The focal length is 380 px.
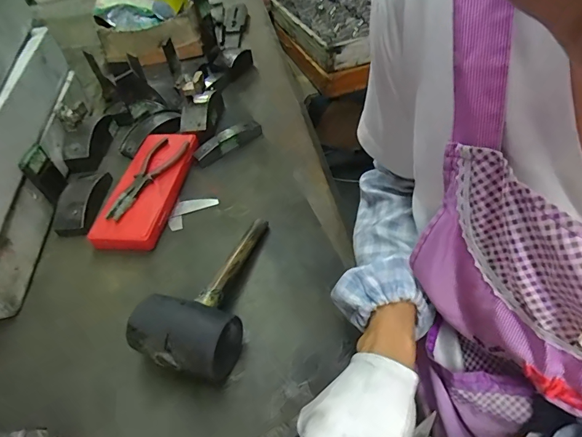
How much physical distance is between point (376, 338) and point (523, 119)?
185 millimetres

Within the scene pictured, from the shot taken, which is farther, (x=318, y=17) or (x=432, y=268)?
(x=318, y=17)

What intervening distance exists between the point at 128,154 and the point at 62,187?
5.31 inches

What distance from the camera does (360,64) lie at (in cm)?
126.1

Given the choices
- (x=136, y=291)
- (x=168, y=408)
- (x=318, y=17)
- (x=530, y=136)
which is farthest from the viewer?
(x=318, y=17)

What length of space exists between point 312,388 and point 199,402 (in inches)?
4.83

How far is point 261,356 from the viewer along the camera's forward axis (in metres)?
0.44

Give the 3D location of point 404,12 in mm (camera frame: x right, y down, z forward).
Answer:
(69, -125, 230)

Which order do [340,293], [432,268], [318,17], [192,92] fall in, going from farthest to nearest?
[318,17]
[192,92]
[340,293]
[432,268]

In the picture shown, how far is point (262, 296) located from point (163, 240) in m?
0.19

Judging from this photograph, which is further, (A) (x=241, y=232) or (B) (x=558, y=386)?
(A) (x=241, y=232)

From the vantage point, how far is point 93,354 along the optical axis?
460mm

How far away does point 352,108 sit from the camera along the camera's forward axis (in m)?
1.81

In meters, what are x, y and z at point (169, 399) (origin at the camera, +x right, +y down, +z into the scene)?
(-0.132, 0.196, 0.411)

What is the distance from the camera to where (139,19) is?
1.03 m

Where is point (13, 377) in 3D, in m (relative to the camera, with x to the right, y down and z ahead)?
(-0.328, 0.188, 0.448)

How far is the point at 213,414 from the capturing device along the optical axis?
1.305 ft

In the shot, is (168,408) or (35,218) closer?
(168,408)

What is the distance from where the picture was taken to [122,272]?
1.824 ft

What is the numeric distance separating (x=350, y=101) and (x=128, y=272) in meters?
1.50

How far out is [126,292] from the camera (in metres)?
0.53

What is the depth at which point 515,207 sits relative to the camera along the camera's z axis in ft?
0.68

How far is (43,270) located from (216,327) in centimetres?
32.9
